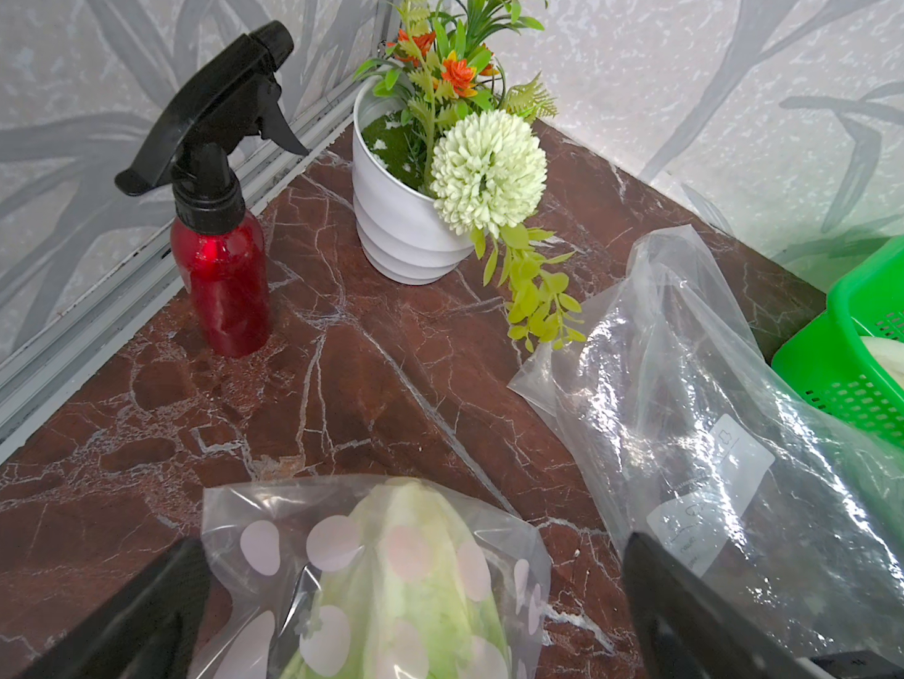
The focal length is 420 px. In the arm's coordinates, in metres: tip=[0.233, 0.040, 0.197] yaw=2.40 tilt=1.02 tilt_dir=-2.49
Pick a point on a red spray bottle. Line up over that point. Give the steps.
Red spray bottle: pixel (222, 107)
Where the gripper would land: (331, 573)
Offset right in the image: about -0.077 m
Offset up in the image: about 0.156 m
Image right, in the arm's axes = (cos(yaw), sin(yaw)) = (cos(2.40), sin(2.40)) = (-0.737, 0.675)
Image up, in the arm's axes = (-sin(yaw), cos(yaw)) = (-0.675, -0.737)
Move = offset right * image right + offset up * image up = -0.077 * (-0.737, 0.675) + 0.156 * (-0.675, -0.737) = (-0.049, -0.167) m
Target = tip + move = (0.233, 0.040) + (-0.049, -0.167) = (0.184, -0.127) m
Length of the move = sqrt((-0.049)^2 + (-0.167)^2) = 0.174 m
Lined up before moving (within 0.02 m)? 0.174 >= 0.02, so no
